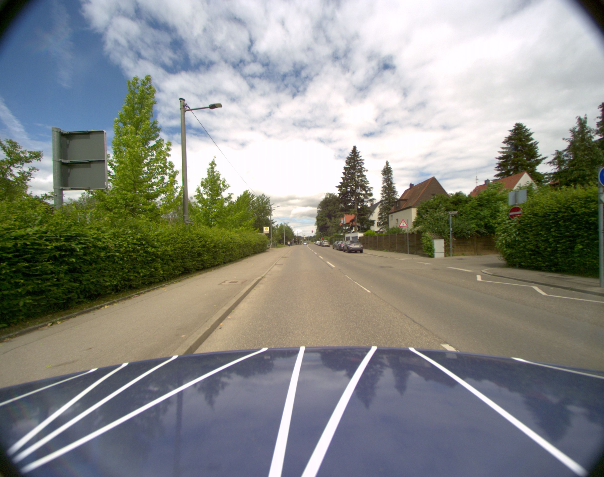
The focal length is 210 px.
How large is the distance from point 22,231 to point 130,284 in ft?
8.50

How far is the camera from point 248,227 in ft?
81.5

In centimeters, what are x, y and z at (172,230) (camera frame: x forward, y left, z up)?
(840, 519, 40)

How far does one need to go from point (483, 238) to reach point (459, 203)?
129 inches

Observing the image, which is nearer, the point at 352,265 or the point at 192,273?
the point at 192,273

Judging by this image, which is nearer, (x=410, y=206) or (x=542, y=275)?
(x=542, y=275)

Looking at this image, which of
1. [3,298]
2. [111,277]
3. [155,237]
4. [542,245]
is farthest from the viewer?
[542,245]

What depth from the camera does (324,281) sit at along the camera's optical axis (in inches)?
343

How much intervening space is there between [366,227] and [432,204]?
41945 millimetres

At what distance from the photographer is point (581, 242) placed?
7.33 meters

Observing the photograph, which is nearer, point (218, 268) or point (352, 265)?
point (218, 268)

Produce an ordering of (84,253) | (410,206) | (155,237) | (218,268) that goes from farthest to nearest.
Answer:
(410,206) → (218,268) → (155,237) → (84,253)

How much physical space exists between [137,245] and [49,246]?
225 centimetres

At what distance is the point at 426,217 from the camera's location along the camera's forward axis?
702 inches

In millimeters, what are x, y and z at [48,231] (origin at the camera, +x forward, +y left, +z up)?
(4184, 5020, 183)

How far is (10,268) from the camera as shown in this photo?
3.97 m

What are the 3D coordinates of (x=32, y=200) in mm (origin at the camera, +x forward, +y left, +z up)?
(6258, 7987, 1177)

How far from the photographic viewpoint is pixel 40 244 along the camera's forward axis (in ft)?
13.0

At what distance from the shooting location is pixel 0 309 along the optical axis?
11.5ft

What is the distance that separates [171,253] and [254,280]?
3214mm

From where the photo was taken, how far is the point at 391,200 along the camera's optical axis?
4817 cm

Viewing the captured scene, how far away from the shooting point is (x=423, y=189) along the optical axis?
35839 millimetres

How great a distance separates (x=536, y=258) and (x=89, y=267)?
15.0m
